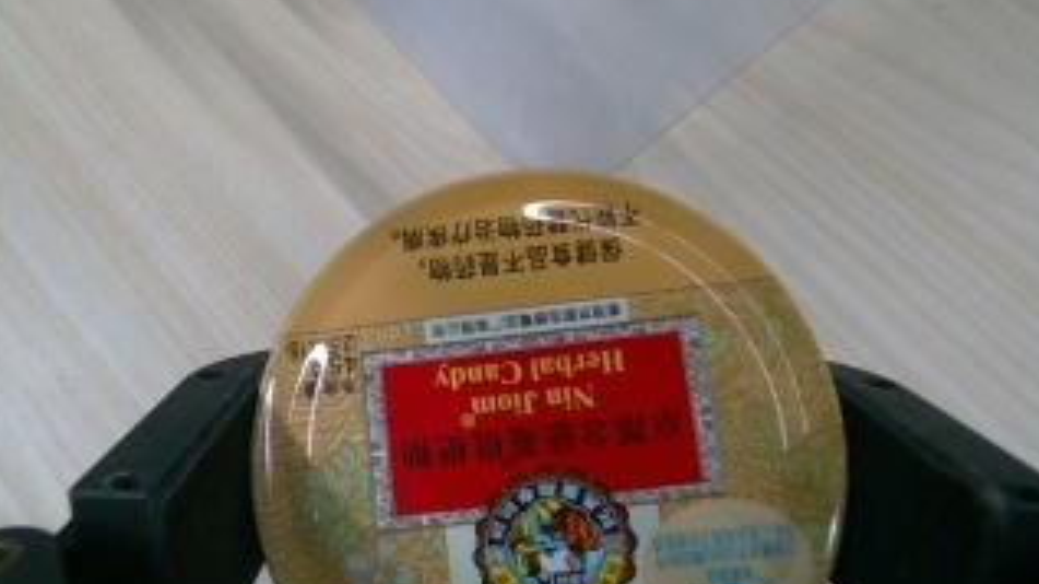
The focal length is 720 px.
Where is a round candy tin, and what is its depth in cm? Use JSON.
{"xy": [552, 464], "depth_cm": 7.6}
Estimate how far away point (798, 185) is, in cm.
22.4
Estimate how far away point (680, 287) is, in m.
0.08
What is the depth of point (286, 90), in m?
0.23
